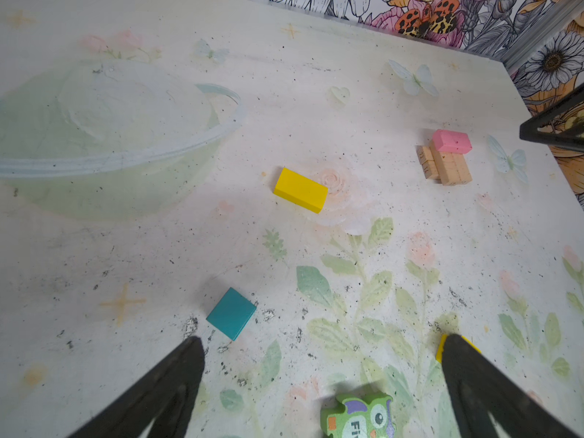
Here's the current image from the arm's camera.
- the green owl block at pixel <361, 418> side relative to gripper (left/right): right
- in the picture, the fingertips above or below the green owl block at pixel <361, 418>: above
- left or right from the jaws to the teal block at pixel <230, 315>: left
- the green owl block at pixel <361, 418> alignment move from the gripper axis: right: 0.035 m and down: 0.174 m
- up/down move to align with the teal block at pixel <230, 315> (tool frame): down: 0.081 m
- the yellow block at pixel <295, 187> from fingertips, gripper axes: left: 0.031 m, down: 0.021 m and forward: 0.214 m
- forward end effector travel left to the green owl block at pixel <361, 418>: 0.061 m
